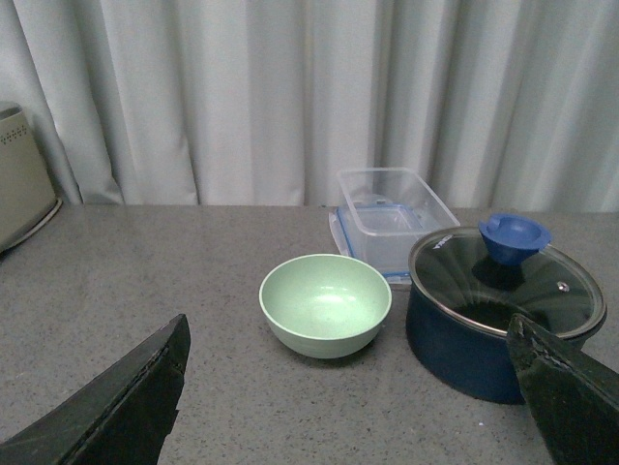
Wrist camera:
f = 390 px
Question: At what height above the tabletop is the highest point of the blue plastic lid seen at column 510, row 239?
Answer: 146 millimeters.

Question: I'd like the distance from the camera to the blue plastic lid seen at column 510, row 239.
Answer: 338 millimeters.

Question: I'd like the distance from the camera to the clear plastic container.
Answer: 691 millimeters.

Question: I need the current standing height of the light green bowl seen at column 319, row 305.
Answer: 59 millimeters.

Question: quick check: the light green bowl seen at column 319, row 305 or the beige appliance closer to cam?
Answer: The light green bowl.

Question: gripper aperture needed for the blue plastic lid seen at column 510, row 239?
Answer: 52 millimeters.

